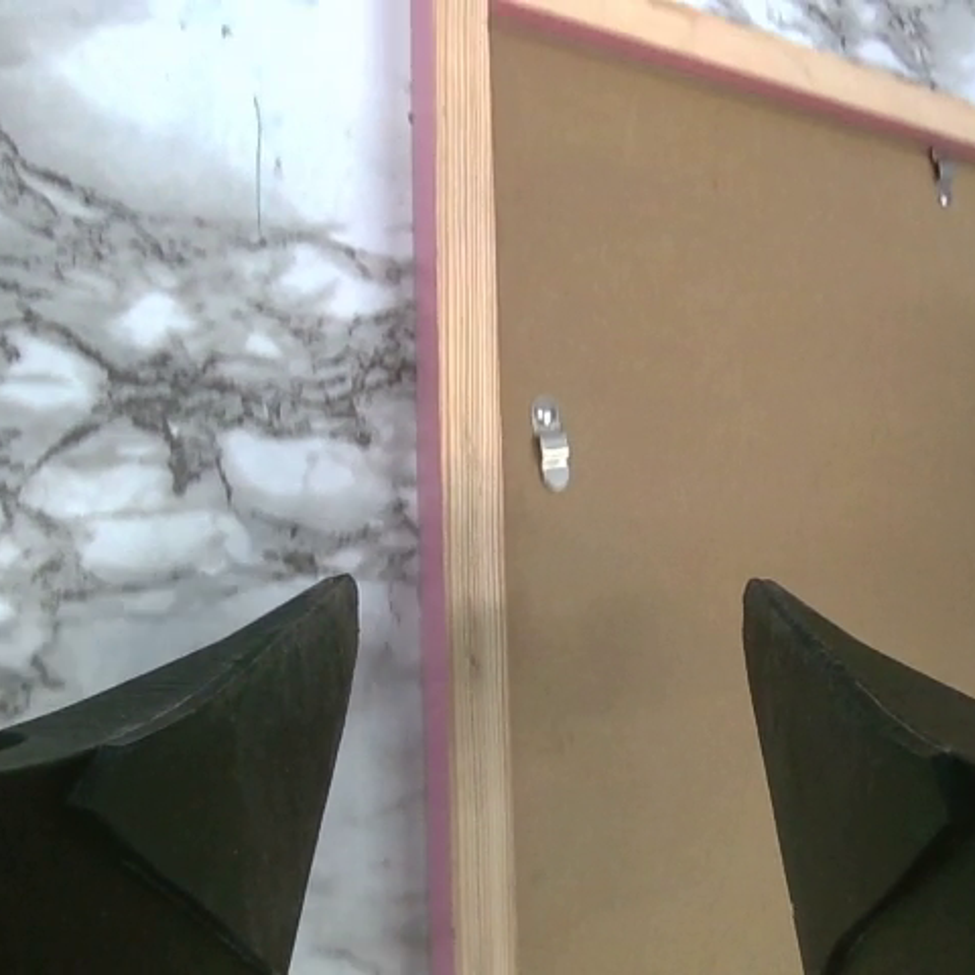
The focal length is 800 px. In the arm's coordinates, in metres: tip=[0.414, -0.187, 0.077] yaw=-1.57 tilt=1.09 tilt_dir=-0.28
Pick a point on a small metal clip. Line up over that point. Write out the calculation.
Small metal clip: pixel (941, 167)
Where the gripper would land: (475, 600)
Offset right in the picture ~ 0.174 m
Offset up in the picture ~ 0.156 m
Picture right, in the arm's axes = (cos(yaw), sin(yaw)) = (cos(-1.57), sin(-1.57)) = (0.001, -1.000)
Picture up, in the arm's axes = (-sin(yaw), cos(yaw)) = (1.000, 0.001)
Move = offset right * picture right + offset up * picture up = 0.174 * (0.001, -1.000) + 0.156 * (1.000, 0.001) = (0.156, -0.174) m
Goal = tip + move = (0.414, -0.187) + (0.156, -0.174) = (0.570, -0.361) m
Distance to move = sqrt(0.156**2 + (-0.174)**2) = 0.234 m
Lined up to begin with (within 0.02 m)? 0.234 >= 0.02, so no
